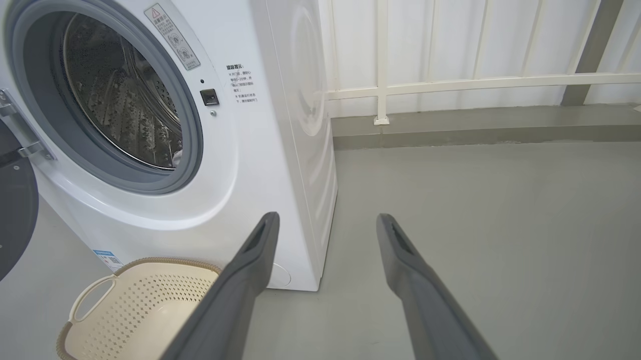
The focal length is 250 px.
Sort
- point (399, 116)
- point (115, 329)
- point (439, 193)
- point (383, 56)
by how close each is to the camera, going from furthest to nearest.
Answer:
point (399, 116) → point (383, 56) → point (439, 193) → point (115, 329)

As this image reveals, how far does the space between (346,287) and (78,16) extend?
0.706 m

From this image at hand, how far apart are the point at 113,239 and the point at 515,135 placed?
1.381 meters

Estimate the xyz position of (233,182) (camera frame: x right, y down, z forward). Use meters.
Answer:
(-0.140, 0.003, 0.394)

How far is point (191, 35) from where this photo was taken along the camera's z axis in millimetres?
289

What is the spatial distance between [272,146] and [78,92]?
0.424 meters

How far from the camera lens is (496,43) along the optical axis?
93.9 centimetres

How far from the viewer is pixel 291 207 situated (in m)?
0.403

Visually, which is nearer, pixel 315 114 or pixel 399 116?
pixel 315 114

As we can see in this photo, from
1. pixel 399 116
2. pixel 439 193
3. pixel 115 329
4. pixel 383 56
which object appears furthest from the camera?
pixel 399 116

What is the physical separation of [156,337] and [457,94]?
54.84 inches

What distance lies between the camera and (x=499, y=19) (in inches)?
35.15

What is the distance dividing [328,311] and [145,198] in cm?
44.0

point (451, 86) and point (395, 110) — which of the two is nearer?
point (451, 86)

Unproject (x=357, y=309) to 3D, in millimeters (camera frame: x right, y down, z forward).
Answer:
(81, 272, 508)

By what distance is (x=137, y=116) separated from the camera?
61.6 cm

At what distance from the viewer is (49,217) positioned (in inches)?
36.24

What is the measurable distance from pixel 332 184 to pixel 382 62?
587mm

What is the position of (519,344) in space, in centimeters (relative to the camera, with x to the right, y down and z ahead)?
(35.3, 28.9, 40.8)

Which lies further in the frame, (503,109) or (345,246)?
(503,109)

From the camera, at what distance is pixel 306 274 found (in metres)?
0.502

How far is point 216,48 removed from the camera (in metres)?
0.281

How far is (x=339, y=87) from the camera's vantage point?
109.6 centimetres
